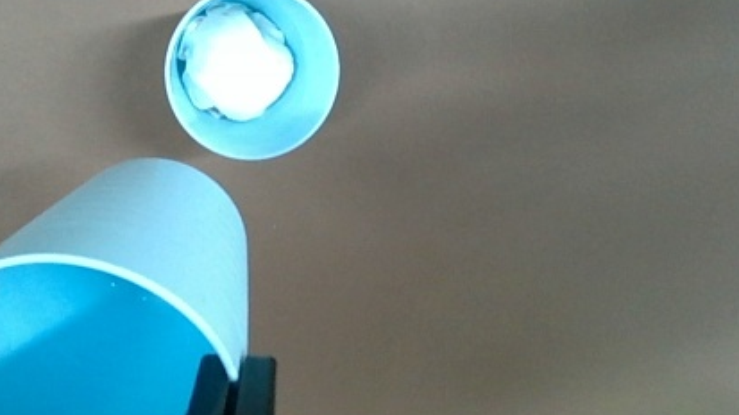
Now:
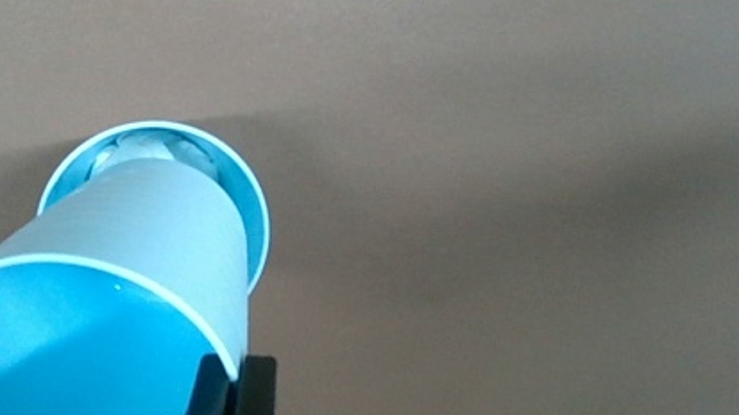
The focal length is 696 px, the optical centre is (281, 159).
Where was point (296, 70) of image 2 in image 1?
out of view
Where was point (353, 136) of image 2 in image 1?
[387, 12]
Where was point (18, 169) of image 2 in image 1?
[118, 41]
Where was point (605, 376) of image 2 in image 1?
[589, 212]
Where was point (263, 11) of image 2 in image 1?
out of view
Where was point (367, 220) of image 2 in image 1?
[399, 82]
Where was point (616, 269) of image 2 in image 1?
[599, 123]
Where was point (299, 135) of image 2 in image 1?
[344, 11]
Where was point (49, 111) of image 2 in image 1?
out of view
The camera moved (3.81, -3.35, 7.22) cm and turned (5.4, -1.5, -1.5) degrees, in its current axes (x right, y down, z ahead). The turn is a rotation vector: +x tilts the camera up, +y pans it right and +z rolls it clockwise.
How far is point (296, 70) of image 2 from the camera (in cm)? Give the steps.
In image 1: out of view, so can't triangulate
Estimated depth ≈ 30.9 cm
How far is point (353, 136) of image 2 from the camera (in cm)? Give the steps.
In image 1: (387, 12)
Lens distortion: small
Corrected for the turn = (387, 12) rotated by (-5.4, 1.5, 1.5) degrees = (407, 82)
Disparity in x = 407 − 353 = 54 px
Pixels from centre = 407 − 281 = 126 px
Depth = (focal length × move right − pixels from centre × move ahead) ÷ disparity = (696 × 3.81 − 126 × 7.22) ÷ 54 = (2651.76 − 909.72) ÷ 54 = 1742.04 ÷ 54 = 32.3 cm
